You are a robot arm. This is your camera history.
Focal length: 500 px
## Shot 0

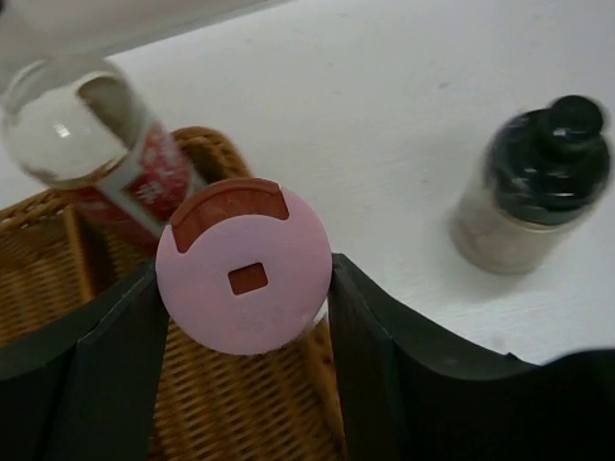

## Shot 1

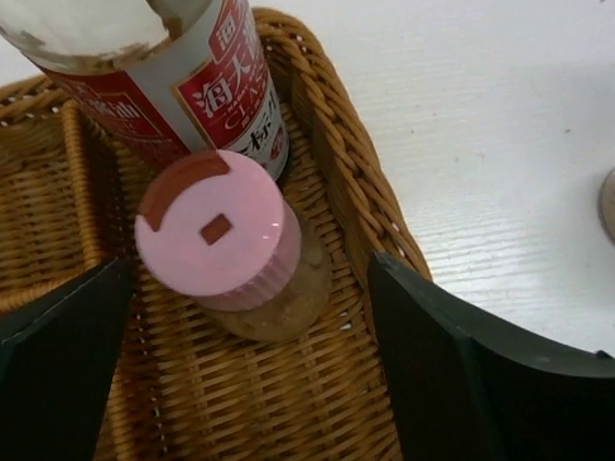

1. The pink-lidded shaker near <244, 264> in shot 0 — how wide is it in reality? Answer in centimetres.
4.7 cm or so.
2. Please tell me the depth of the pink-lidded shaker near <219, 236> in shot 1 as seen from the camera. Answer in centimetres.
It's 15.0 cm away.
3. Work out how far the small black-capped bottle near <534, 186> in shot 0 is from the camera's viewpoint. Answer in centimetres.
The depth is 23.6 cm.
